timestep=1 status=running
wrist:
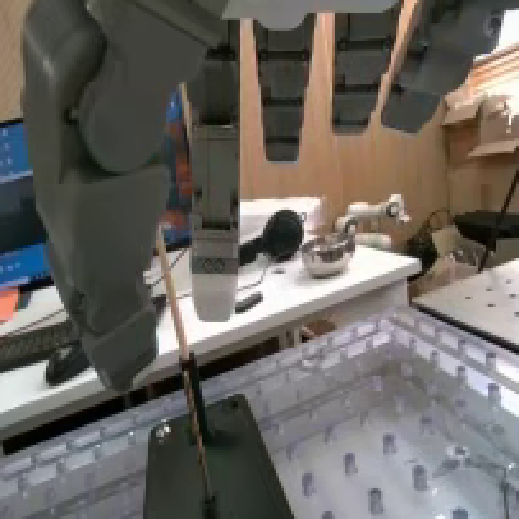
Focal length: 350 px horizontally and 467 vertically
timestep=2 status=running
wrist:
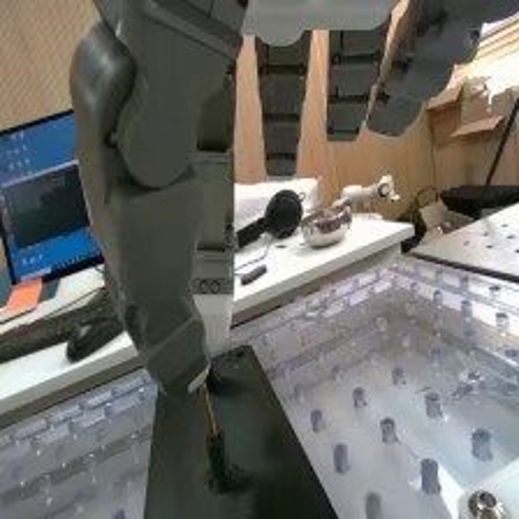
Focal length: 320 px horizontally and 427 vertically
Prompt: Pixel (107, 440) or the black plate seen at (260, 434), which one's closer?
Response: the black plate seen at (260, 434)

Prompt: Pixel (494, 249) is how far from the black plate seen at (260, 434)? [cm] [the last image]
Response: 25.2 centimeters

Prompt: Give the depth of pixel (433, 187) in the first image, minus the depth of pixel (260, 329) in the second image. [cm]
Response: 284.3 centimeters

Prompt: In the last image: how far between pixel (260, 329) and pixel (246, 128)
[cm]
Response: 235.3 centimeters

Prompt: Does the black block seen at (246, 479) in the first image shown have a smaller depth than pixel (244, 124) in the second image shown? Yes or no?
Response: yes

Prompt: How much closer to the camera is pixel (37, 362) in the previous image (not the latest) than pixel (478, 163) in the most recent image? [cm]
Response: 203.8 centimeters

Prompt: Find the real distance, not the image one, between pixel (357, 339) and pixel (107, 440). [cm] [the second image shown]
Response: 17.1 centimeters

